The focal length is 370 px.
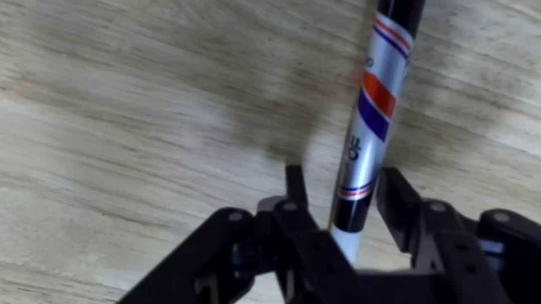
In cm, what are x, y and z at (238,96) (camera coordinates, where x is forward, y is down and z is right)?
(15.2, -2.3, -1.3)

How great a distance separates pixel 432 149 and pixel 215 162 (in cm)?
9.8

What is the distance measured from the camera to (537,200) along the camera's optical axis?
17.5 centimetres

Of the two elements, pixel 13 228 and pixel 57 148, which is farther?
pixel 13 228

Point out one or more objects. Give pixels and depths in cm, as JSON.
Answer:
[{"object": "marker", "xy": [375, 108], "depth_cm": 13.7}]

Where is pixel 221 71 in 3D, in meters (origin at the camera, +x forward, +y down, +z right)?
(0.147, -0.032, -0.020)

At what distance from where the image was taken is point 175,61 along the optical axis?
0.14 m

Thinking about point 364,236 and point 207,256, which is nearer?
point 207,256

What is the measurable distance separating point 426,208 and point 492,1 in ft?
0.26

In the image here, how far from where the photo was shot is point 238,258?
116 millimetres

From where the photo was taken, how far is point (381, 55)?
0.425ft

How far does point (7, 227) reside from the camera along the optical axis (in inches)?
7.45

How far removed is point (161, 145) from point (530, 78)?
157 mm

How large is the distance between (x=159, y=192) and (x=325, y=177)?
0.08m

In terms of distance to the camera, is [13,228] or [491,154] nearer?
[491,154]

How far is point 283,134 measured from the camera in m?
0.16

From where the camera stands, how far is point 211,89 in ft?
0.49

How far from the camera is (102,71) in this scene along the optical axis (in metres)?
0.15
